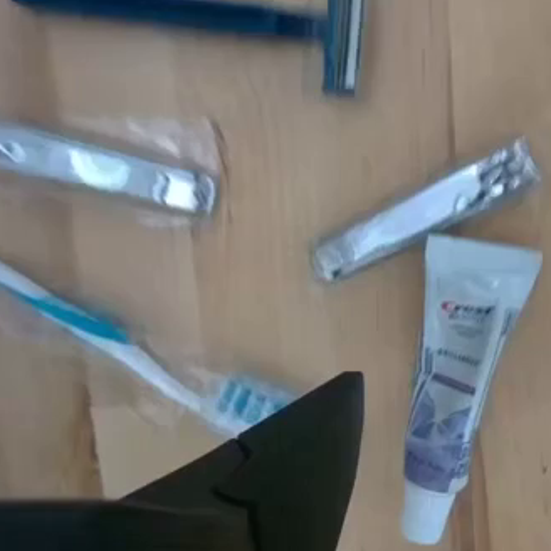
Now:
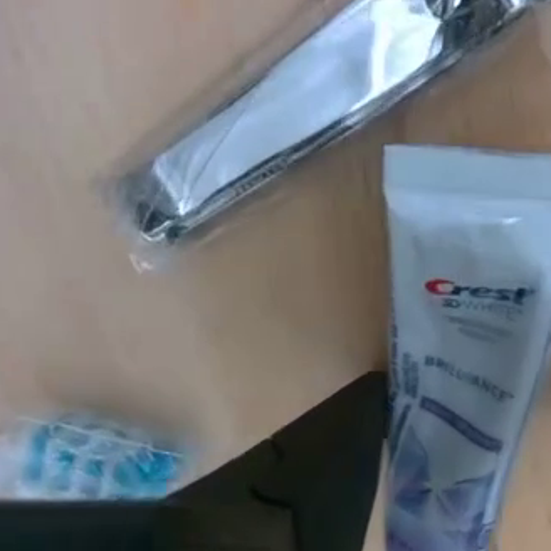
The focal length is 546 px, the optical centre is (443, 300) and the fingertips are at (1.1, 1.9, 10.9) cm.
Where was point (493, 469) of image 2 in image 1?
[470, 405]
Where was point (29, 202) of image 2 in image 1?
[264, 254]
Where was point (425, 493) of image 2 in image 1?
[431, 425]
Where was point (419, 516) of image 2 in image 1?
[426, 439]
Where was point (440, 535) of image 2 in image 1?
[438, 449]
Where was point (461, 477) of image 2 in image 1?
[452, 411]
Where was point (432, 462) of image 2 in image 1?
[436, 407]
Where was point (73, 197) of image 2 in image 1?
[287, 253]
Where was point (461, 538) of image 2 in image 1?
[449, 450]
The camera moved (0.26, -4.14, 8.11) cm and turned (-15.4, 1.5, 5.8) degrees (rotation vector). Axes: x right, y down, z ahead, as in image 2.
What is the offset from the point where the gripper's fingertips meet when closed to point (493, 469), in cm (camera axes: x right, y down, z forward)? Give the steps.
Match in image 1: (470, 405)
Lens distortion: small
With the camera's turn undone = (470, 405) rotated by (15.4, -1.5, -5.8) degrees = (458, 255)
Disparity in y = 255 − 469 = -214 px
Pixels from centre = 255 − 300 = -45 px
Depth = (focal length × move down − pixels from centre × move ahead) / disparity = (546 × (-4.14) − (-45) × 8.11) / (-214) = (-2260.44 − (-364.95)) / (-214) = -1895.49 / (-214) = 8.9 cm
Right of the camera = (x − centre x) × depth / focal length = (493 − 443) × 8.9 / 546 = 0.8 cm
Down from the camera = (y − centre y) × depth / focal length = (469 − 300) × 8.9 / 546 = 2.8 cm
Offset = (right, down, depth) − fingertips = (0.8, 2.8, 8.9) − (1.1, 1.9, 10.9) = (-0.3, 0.9, -2.0) cm
Between the fingers? yes
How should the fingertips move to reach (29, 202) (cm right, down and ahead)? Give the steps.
Match in image 1: (264, 254)
Lens distortion: small
With the camera's turn undone = (264, 254) rotated by (15.4, -1.5, -5.8) degrees = (225, 119)
Disparity in x = 225 − 29 = 196 px
Pixels from centre = 225 − 443 = -218 px
Depth = (focal length × move right − pixels from centre × move ahead) / disparity = (546 × 0.26 − (-218) × 8.11) / 196 = (141.96 − (-1767.98)) / 196 = 1909.94 / 196 = 9.7 cm
Right of the camera = (x − centre x) × depth / focal length = (29 − 443) × 9.7 / 546 = -7.4 cm
Down from the camera = (y − centre y) × depth / focal length = (202 − 300) × 9.7 / 546 = -1.7 cm
Offset = (right, down, depth) − fingertips = (-7.4, -1.7, 9.7) − (1.1, 1.9, 10.9) = (-8.5, -3.6, -1.2) cm
Between the fingers? no
